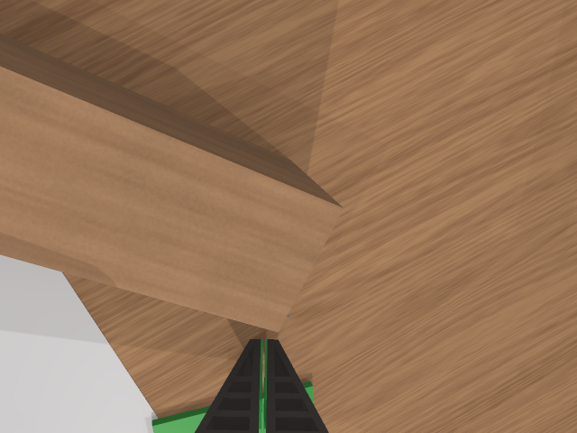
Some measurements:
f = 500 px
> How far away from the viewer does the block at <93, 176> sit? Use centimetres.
10.4 centimetres
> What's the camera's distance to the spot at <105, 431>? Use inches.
7.1 inches
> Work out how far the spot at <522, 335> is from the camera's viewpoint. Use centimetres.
22.5 centimetres
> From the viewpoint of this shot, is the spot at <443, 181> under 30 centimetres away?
yes
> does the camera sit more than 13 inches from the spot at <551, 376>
no
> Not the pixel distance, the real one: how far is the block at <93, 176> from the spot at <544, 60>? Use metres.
0.156 metres
